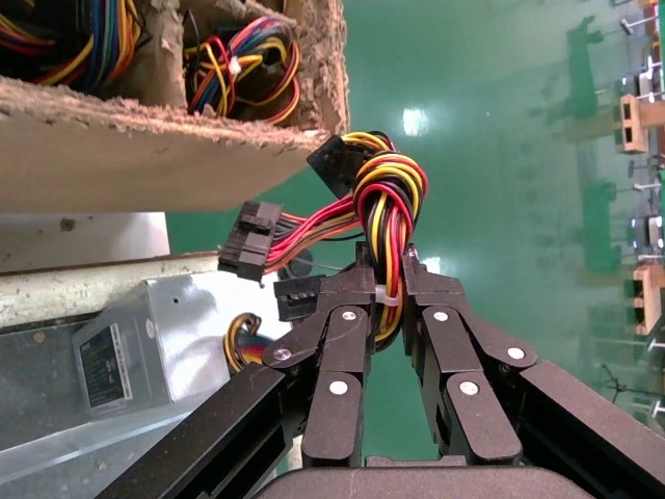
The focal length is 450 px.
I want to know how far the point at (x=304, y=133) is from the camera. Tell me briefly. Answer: I'd estimate 29 cm.
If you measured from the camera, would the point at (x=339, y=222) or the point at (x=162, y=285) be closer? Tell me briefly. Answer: The point at (x=339, y=222) is nearer.
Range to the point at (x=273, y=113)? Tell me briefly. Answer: Close to 32 cm.
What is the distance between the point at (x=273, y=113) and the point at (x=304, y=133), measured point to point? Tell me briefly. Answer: I get 4 cm.
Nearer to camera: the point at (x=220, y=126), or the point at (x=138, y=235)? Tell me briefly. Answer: It's the point at (x=220, y=126).
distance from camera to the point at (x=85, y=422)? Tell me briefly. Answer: The camera is 36 cm from the point at (x=85, y=422).
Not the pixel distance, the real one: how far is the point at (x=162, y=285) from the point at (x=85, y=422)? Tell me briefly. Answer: Just about 16 cm.
